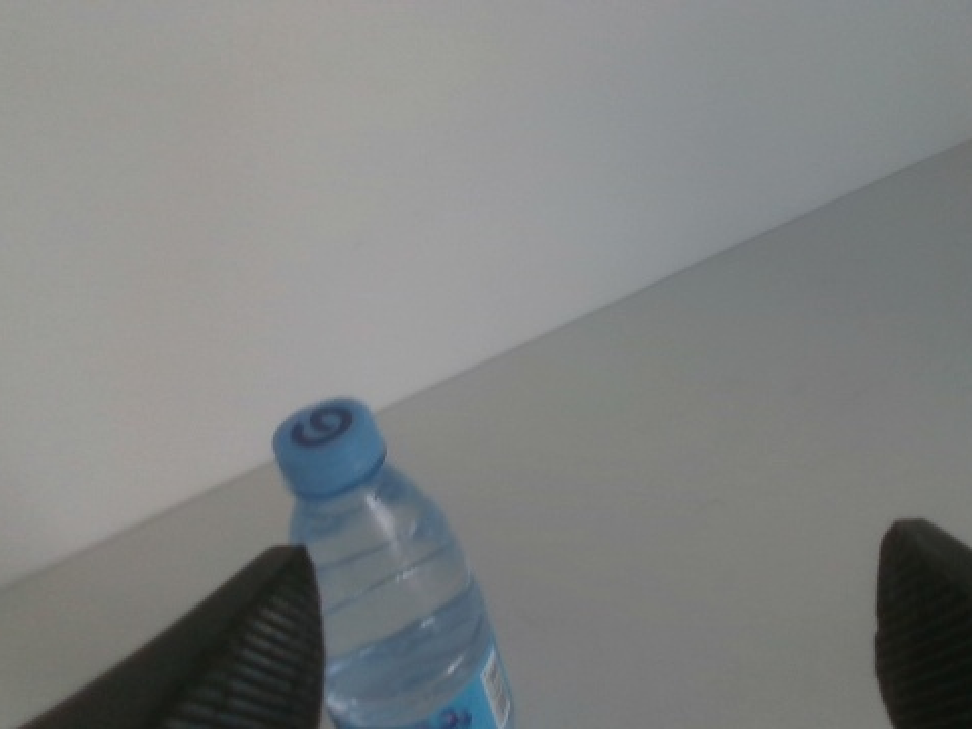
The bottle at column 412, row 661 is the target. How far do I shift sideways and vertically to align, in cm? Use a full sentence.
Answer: For a straight-on approach to the bottle at column 412, row 661, shift the end effector 6.1 cm left and 13.7 cm down.
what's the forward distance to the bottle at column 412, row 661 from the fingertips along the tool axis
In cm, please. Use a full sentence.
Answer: In the pointing direction, the distance still to close between the jaws and the bottle at column 412, row 661 is 15.3 cm.
